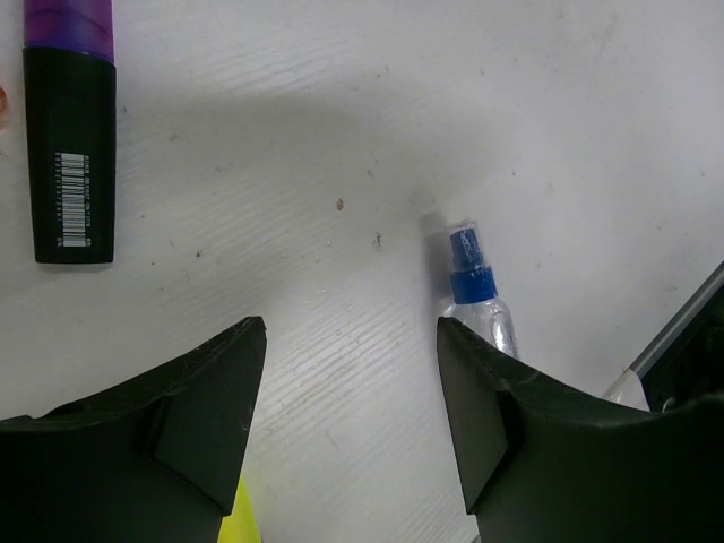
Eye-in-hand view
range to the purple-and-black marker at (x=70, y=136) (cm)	15.2
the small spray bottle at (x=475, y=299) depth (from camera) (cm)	23.2
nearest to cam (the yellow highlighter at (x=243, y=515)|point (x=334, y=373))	yellow highlighter at (x=243, y=515)
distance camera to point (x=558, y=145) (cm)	29.7
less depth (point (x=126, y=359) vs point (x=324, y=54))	point (x=126, y=359)
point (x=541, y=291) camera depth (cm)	28.5
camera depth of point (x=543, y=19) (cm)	29.3
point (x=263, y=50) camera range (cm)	20.0
